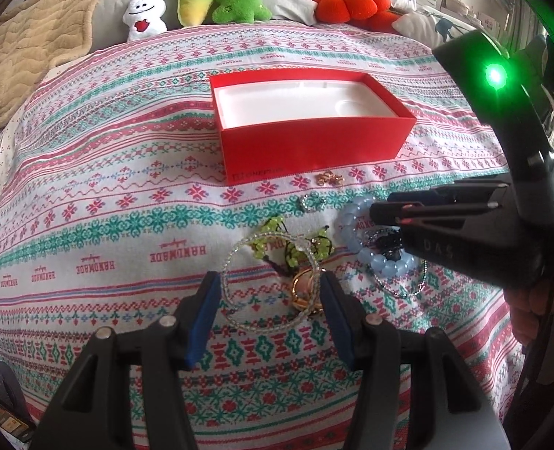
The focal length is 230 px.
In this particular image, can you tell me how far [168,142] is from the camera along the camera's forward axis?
18.3cm

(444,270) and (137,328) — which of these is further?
(444,270)

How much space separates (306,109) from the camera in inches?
7.23

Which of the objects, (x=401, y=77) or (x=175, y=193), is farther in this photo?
(x=401, y=77)

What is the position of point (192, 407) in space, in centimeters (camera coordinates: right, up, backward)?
(-4.5, -10.0, -8.7)

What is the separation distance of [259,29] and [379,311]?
48.3cm

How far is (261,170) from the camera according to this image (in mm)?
175

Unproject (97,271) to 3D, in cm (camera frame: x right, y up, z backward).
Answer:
(-13.0, -3.5, -12.3)

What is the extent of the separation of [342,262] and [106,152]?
23.6 cm

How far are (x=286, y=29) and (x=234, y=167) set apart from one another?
39.5cm

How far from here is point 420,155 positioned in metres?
0.22

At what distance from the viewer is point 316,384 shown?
0.10m

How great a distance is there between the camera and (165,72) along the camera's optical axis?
0.879 feet

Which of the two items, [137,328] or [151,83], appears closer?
[137,328]

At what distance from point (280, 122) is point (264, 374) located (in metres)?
0.15

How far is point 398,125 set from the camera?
16.9 cm

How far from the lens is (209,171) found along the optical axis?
0.18 m
